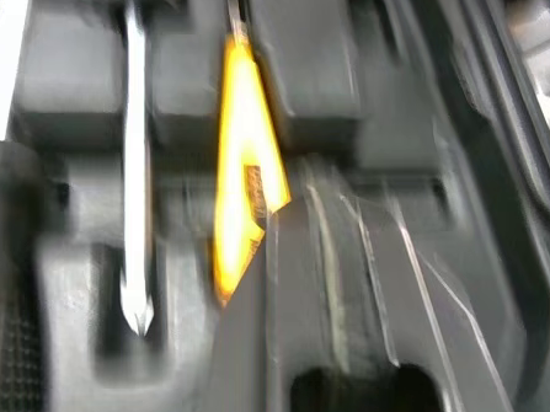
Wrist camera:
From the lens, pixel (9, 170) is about 9.6 centimeters away.
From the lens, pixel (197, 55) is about 11.7 centimeters away.
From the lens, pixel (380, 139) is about 12.1 centimeters away.
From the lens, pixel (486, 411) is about 5.1 centimeters away.
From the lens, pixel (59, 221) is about 10.2 centimeters away.
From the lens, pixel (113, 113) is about 10.7 centimeters away.
